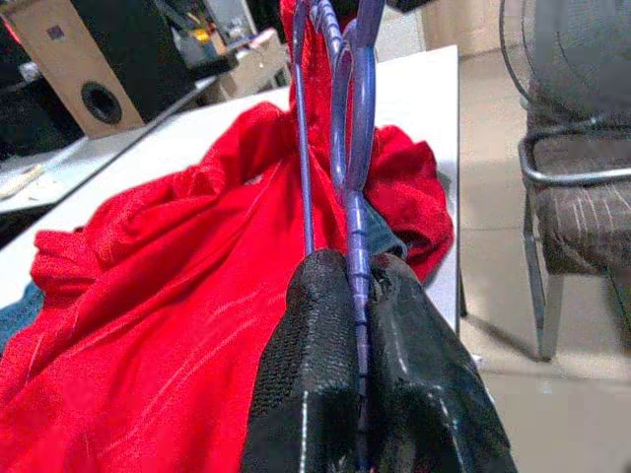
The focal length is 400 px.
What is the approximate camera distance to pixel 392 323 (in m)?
0.064

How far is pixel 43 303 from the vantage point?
0.320m

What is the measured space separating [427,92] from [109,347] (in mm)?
572

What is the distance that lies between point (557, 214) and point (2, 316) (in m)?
0.852

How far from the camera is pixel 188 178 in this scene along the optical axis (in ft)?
0.948

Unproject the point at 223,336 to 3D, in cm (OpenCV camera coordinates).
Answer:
(-4.7, 4.9, 19.7)

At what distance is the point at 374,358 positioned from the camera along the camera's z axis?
6.6 centimetres

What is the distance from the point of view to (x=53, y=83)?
1019 mm

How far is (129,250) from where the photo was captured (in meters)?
0.250

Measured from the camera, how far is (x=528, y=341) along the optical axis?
1.014 m

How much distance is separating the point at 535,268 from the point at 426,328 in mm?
1235

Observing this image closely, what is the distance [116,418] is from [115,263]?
96 mm

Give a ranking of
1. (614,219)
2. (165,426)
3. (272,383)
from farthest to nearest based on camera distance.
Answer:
1. (614,219)
2. (165,426)
3. (272,383)

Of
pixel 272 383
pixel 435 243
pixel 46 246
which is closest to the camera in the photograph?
pixel 272 383

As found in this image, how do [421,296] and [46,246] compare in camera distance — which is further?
[46,246]

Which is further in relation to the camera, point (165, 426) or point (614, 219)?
point (614, 219)

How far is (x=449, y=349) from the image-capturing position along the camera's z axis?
2.44 inches

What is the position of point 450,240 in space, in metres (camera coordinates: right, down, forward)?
(0.098, 0.003, 0.298)

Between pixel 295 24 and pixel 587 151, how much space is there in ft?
2.678

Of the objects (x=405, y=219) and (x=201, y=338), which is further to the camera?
(x=405, y=219)

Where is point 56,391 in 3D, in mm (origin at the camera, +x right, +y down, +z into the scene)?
(-145, 86, 221)

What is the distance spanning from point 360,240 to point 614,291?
124.9cm

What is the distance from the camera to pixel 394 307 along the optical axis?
67mm
